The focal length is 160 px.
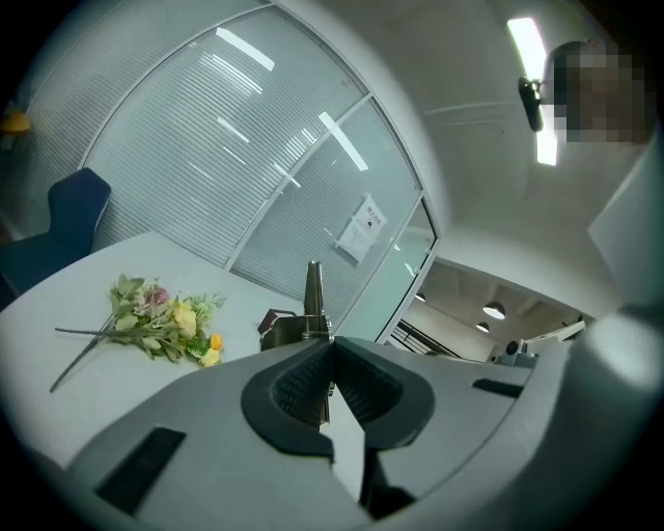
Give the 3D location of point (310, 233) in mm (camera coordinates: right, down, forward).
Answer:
(-130, -198, 1015)

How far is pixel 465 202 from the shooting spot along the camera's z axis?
2094 mm

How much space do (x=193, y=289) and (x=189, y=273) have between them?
0.118 metres

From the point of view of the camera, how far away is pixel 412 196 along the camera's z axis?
4.809ft

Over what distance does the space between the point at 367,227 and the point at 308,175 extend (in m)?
0.616

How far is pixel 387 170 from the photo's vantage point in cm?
118.7

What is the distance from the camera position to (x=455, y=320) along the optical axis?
431.4cm

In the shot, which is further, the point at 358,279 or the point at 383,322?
the point at 383,322

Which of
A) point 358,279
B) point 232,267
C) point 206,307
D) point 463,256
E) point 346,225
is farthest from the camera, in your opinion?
point 463,256

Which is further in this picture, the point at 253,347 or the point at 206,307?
the point at 253,347

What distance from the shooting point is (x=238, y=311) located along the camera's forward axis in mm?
524

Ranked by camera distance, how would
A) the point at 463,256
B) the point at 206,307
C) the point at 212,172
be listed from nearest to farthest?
the point at 206,307 < the point at 212,172 < the point at 463,256

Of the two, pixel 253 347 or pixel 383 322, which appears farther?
pixel 383 322

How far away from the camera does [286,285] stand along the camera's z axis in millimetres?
1037

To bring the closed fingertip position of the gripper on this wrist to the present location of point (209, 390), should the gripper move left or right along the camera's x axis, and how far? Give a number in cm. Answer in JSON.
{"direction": "left", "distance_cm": 5.7}

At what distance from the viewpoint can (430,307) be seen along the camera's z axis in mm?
4990

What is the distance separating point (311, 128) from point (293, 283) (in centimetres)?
101.7

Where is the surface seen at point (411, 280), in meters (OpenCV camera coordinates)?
(1.132, 0.234, 2.048)

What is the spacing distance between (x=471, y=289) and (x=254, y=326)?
5046 mm

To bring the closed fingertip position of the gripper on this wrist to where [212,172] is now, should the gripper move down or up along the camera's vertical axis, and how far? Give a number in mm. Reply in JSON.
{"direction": "up", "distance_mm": 509}

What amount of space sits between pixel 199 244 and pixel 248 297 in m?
0.395

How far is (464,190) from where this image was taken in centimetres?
193.7

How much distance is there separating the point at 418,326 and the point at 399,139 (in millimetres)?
5623

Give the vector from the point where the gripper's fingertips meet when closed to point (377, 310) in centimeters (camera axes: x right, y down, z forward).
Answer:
(55.3, 51.1, 169.6)

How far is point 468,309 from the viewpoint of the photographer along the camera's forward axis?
373.2cm

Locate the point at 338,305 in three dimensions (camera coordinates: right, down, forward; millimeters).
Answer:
(73, 372, 1370)

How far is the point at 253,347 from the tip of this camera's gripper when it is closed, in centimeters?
43.0
